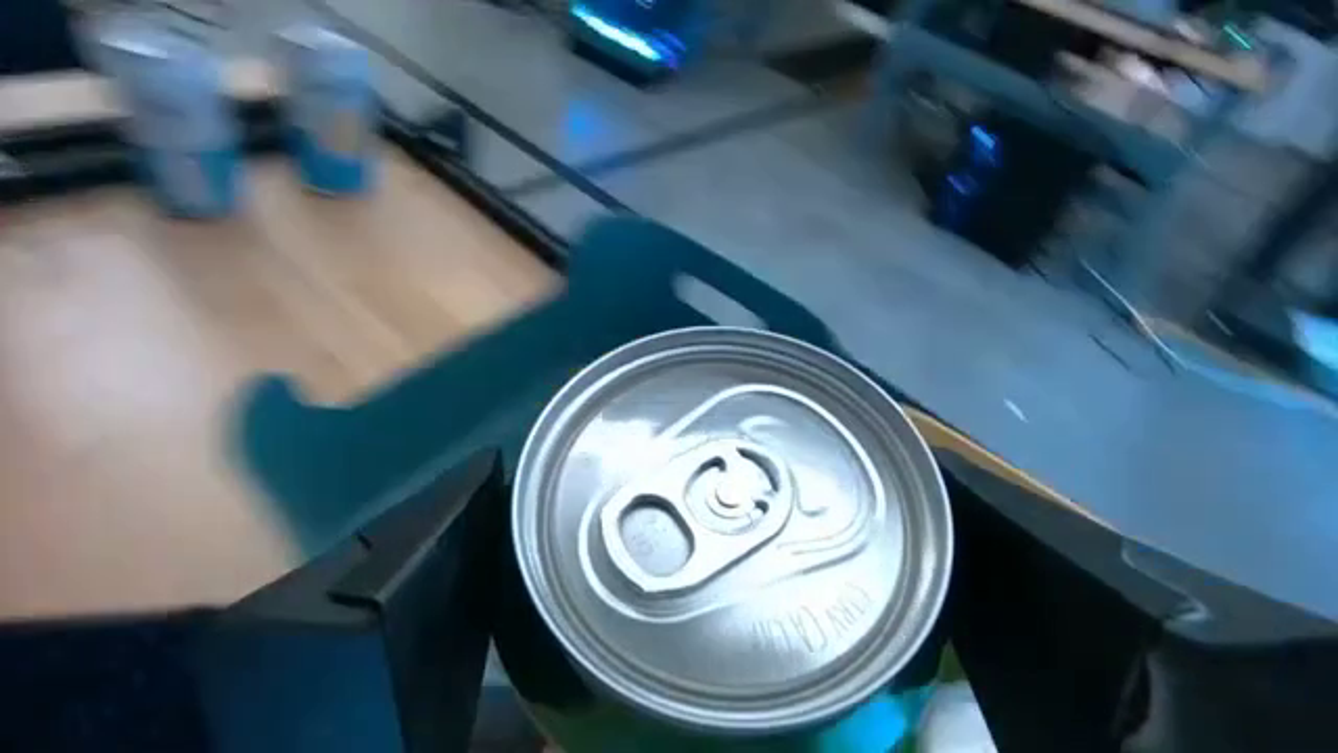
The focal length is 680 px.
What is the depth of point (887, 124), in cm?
361.3
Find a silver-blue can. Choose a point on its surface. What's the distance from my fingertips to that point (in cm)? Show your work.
Where the fingertips would meet: pixel (732, 491), depth ≈ 10.9 cm
Silver-blue can: pixel (323, 59), depth ≈ 50.3 cm
Ahead = object depth - fingertip depth = 50.3 - 10.9 = 39.4 cm
Right of the fingertips ≈ -27.0 cm
Down from the fingertips ≈ -25.7 cm
Distance = sqrt(ahead^2 + right^2 + down^2) = sqrt(39.4^2 + (-27.0)^2 + (-25.7)^2) = 54.2 cm
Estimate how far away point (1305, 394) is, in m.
2.641
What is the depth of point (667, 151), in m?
2.779
